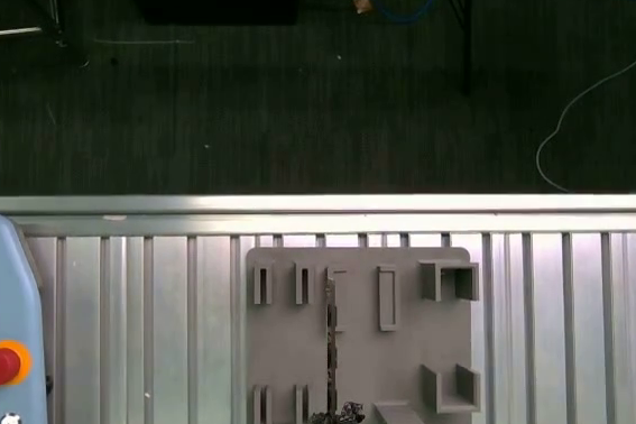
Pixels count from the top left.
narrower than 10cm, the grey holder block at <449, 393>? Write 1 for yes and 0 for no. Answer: 1
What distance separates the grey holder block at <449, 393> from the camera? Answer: 0.407m
